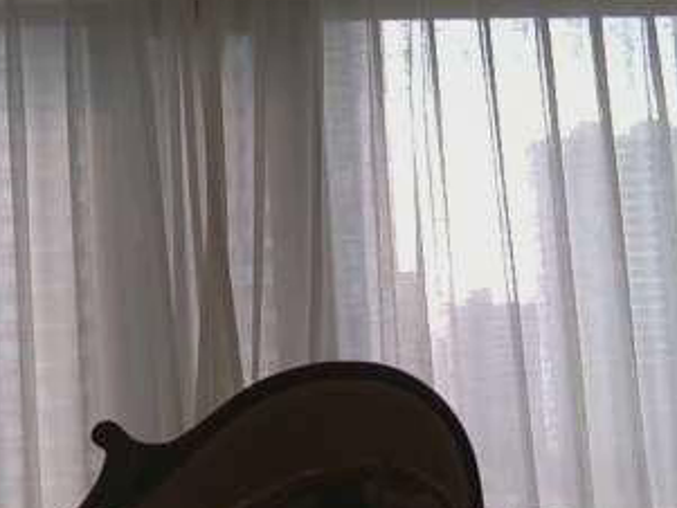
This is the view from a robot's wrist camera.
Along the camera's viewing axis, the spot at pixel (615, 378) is 260 centimetres out.
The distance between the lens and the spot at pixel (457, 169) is 268 centimetres.
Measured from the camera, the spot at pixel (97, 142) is 254 centimetres away.
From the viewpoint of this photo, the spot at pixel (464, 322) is 260 centimetres away.
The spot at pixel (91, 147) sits 253 centimetres from the camera.
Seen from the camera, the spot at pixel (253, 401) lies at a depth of 188 centimetres.
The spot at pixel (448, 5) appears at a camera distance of 277 centimetres.
